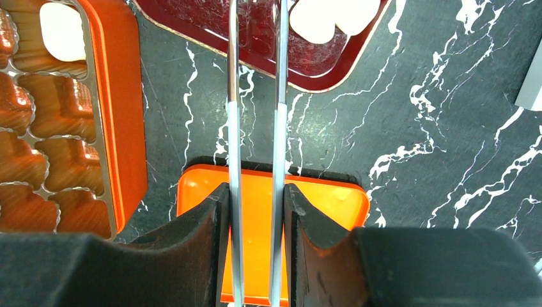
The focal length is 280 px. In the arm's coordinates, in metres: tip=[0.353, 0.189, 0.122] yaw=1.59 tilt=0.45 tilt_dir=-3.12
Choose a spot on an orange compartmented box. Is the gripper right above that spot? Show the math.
Orange compartmented box: pixel (74, 166)
Going straight down, the gripper lands at: (261, 126)
Gap right in the picture: about -0.152 m
Gap up in the picture: about -0.022 m
Picture right, in the arm's axes = (cos(yaw), sin(yaw)) = (cos(1.59), sin(1.59)) = (-0.019, 1.000)
Picture up, in the arm's axes = (-sin(yaw), cos(yaw)) = (-1.000, -0.019)
Move = gap right * picture right + gap up * picture up = -0.152 * (-0.019, 1.000) + (-0.022) * (-1.000, -0.019) = (0.025, -0.152) m
New position = tip + move = (0.353, 0.189) + (0.025, -0.152) = (0.378, 0.037) m
Length of the move = sqrt(0.025^2 + (-0.152)^2) = 0.154 m
Lined up (within 0.02 m)? 0.154 >= 0.02, so no
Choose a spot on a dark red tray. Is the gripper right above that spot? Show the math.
Dark red tray: pixel (194, 18)
Going straight down, the gripper lands at: (261, 126)
Gap right in the picture: about -0.048 m
Gap up in the picture: about 0.087 m
Picture right, in the arm's axes = (cos(yaw), sin(yaw)) = (cos(1.59), sin(1.59)) = (-0.019, 1.000)
Picture up, in the arm's axes = (-sin(yaw), cos(yaw)) = (-1.000, -0.019)
Move = gap right * picture right + gap up * picture up = -0.048 * (-0.019, 1.000) + 0.087 * (-1.000, -0.019) = (-0.086, -0.050) m
New position = tip + move = (0.353, 0.189) + (-0.086, -0.050) = (0.267, 0.139) m
Length of the move = sqrt((-0.086)^2 + (-0.050)^2) = 0.099 m
Lined up (within 0.02 m)? 0.099 >= 0.02, so no
